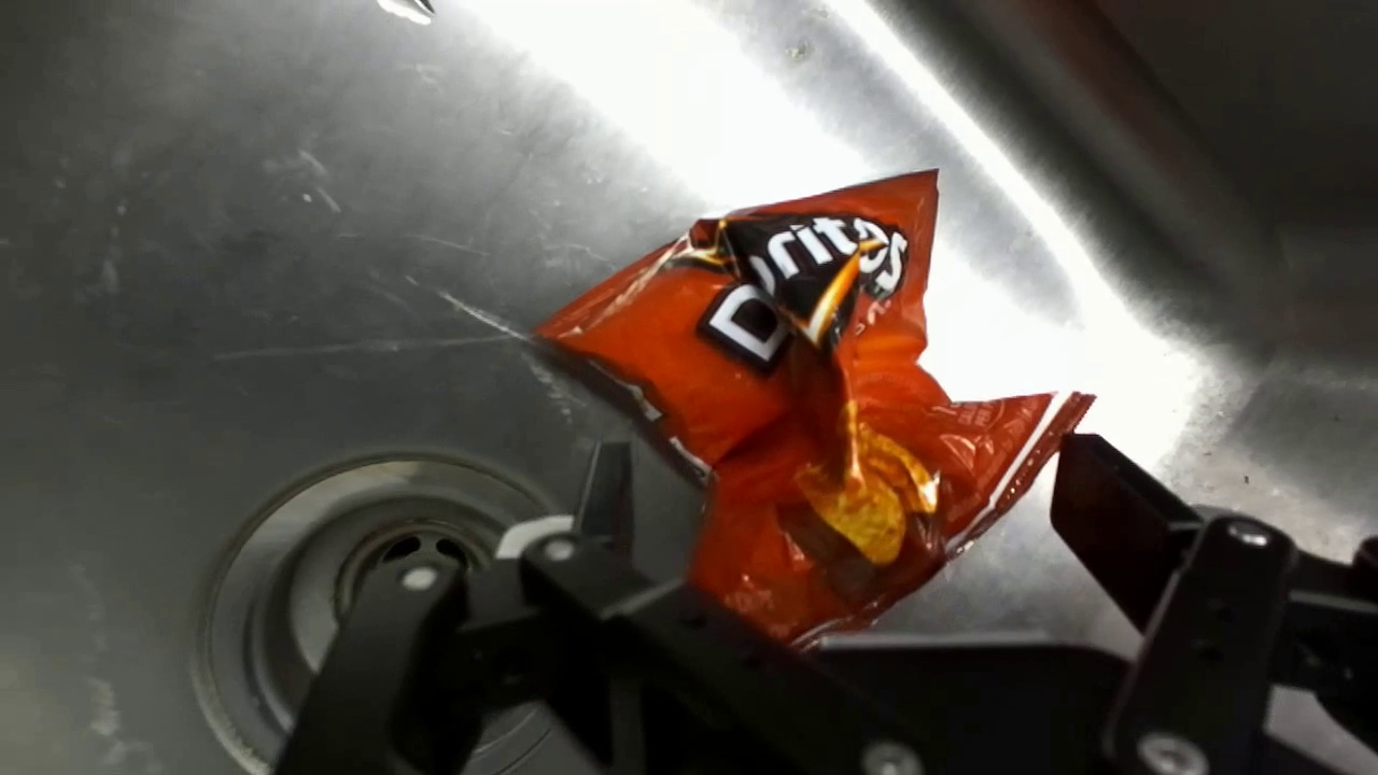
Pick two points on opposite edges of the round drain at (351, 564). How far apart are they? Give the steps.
True span ≈ 10.2 cm
Endpoints: (202, 700), (462, 464)
Span in pixels = √((462 - 202)² + (700 - 464)²) = 351 px
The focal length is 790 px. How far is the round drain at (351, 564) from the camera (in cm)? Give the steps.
Distance from the camera = focal length × true span / span in pixels = 790 × 10.2 / 351 = 23.0 cm
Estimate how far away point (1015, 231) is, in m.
0.27
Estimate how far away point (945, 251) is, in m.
0.26
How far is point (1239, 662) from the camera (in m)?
0.08
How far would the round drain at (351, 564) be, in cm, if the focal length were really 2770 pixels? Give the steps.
Distance from the camera = focal length × true span / span in pixels = 2770 × 10.2 / 351 = 80.5 cm
